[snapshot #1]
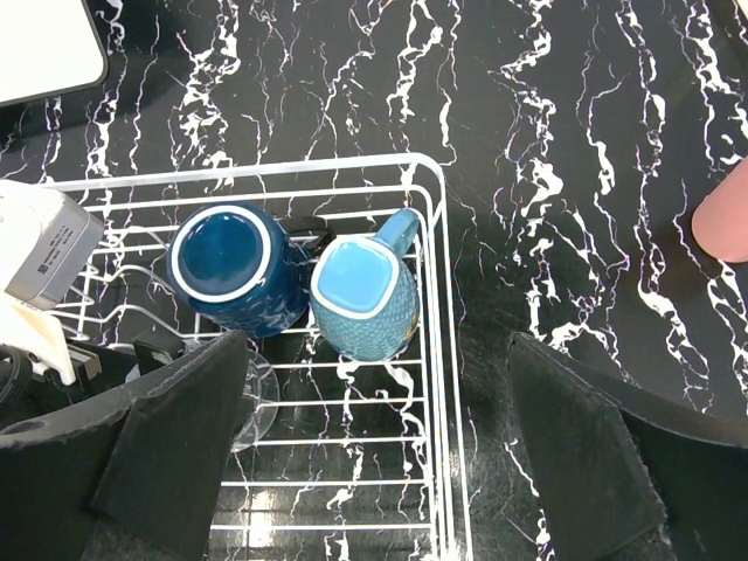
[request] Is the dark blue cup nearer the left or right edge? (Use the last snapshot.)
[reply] left
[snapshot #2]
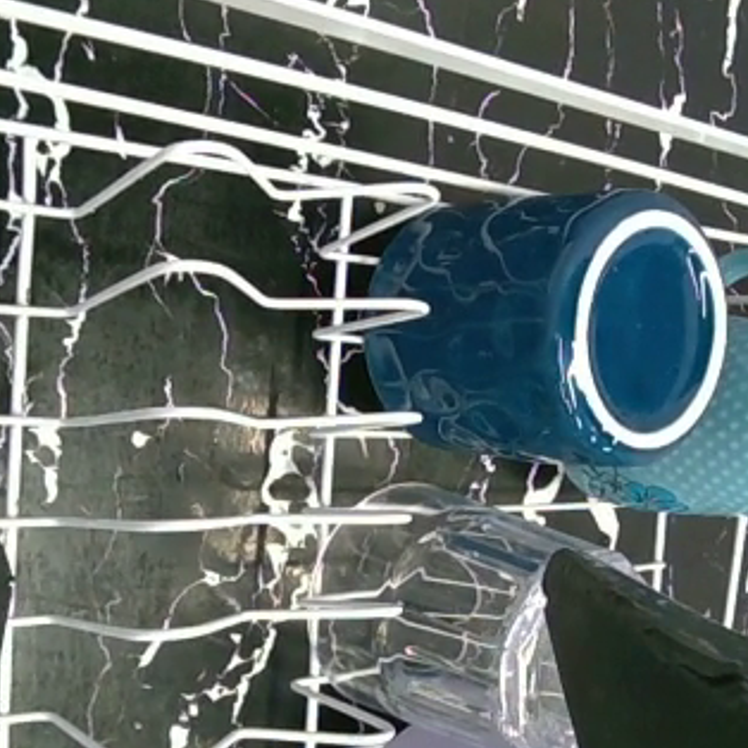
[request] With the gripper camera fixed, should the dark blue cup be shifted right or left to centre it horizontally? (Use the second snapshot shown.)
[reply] left
